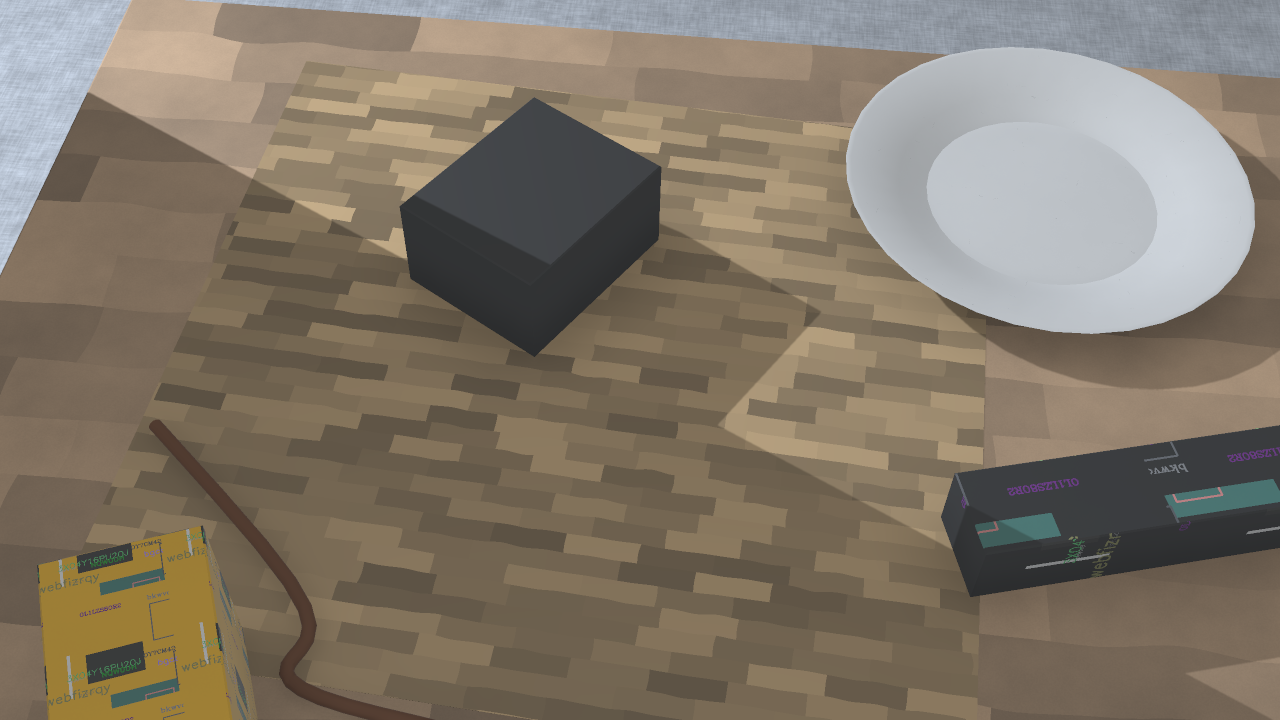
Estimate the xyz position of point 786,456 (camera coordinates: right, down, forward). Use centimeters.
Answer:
(7.5, 4.9, 76.7)

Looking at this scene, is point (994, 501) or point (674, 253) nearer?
point (994, 501)

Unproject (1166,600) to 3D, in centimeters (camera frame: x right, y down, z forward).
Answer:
(25.1, 11.5, 71.9)

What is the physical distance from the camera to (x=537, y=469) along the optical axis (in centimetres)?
76.0

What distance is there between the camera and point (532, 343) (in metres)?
0.80

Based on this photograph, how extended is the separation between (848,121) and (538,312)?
0.26 metres

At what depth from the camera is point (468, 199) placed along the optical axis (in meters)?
0.80

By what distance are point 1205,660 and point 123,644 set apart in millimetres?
478

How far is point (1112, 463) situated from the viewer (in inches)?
28.32

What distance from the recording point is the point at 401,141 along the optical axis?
2.976 ft

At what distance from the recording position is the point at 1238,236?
33.17 inches

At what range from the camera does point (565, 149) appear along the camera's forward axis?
821 mm

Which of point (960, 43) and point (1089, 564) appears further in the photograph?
point (960, 43)

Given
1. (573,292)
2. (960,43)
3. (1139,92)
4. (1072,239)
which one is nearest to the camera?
(573,292)

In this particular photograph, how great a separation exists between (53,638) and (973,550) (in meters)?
0.40

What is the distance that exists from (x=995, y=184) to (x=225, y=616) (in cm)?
50.5

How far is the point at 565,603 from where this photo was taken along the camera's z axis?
0.71 metres
